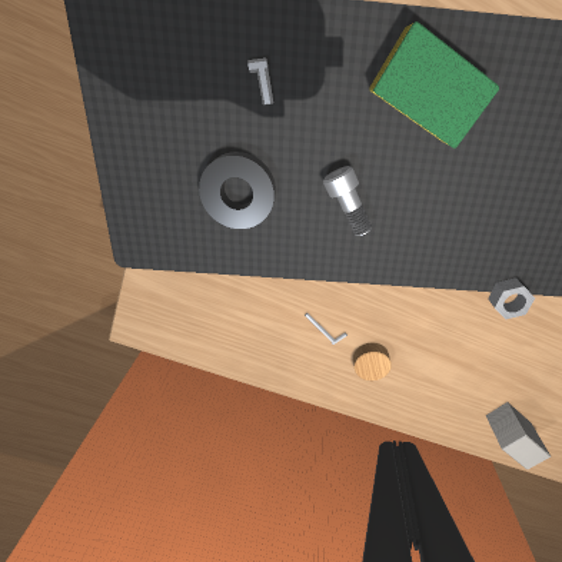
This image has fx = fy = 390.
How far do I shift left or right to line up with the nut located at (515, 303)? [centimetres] Looks like 19.0cm right.
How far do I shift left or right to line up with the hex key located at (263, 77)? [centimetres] Looks like 8.3cm left.
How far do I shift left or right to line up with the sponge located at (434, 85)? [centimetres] Looks like 5.9cm right.
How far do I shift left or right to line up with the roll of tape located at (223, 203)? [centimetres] Looks like 12.8cm left.
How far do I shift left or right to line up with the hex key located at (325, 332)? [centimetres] Looks like 2.9cm left.
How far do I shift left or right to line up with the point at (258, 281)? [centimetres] Looks like 10.6cm left.
